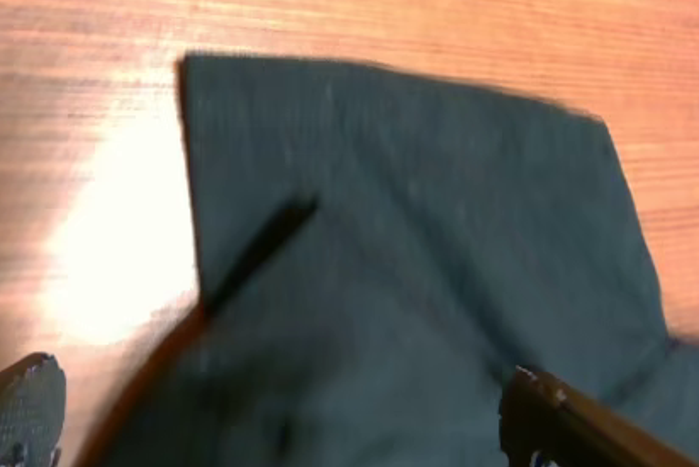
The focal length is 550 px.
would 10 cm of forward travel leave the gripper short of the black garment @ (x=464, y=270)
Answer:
No.
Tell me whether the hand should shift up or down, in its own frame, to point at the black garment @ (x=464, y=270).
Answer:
Down.
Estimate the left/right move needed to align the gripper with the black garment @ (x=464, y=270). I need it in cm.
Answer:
Right by 6.1 cm.
